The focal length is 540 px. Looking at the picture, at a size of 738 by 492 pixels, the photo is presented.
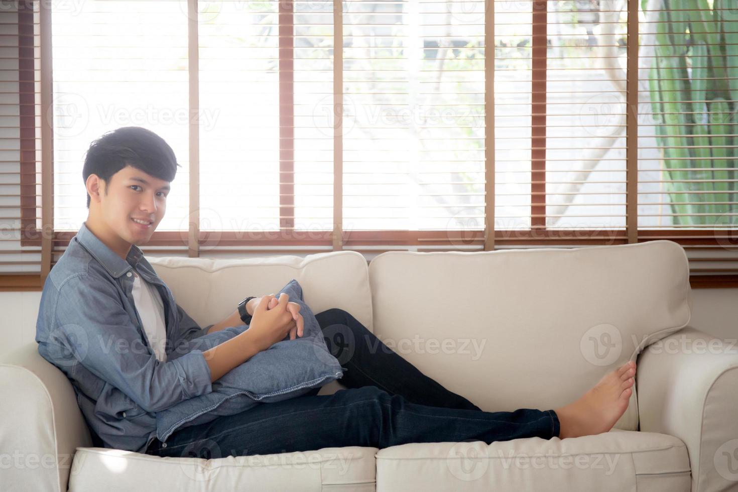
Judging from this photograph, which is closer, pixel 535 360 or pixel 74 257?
pixel 74 257

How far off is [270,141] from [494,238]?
980mm

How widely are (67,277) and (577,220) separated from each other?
190 centimetres

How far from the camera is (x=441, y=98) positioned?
84.7 inches

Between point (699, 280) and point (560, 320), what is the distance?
0.87m

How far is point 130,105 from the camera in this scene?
2.11 meters

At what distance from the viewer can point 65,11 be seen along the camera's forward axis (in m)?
2.08

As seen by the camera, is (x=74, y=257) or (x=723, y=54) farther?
(x=723, y=54)

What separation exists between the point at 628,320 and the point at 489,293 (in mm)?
430

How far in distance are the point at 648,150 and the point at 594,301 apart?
96 centimetres

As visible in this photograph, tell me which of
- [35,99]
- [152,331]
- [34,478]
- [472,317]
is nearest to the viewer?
[34,478]

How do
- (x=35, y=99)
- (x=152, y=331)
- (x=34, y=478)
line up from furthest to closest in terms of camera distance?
(x=35, y=99) > (x=152, y=331) > (x=34, y=478)

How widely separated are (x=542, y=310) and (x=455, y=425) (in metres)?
0.55

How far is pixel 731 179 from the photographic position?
7.07 feet

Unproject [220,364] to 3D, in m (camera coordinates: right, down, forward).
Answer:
(-0.36, 0.29, 1.30)

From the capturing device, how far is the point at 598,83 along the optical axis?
226 cm

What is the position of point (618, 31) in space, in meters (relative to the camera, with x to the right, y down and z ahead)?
(1.03, -0.88, 2.21)

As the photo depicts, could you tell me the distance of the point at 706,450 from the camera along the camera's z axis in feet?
4.06

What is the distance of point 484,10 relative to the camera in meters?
2.13

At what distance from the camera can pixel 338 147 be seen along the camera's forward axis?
212 centimetres

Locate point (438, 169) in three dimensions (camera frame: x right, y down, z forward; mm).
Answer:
(277, -306, 2150)

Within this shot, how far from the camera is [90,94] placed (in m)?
2.11

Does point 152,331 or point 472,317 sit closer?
point 152,331
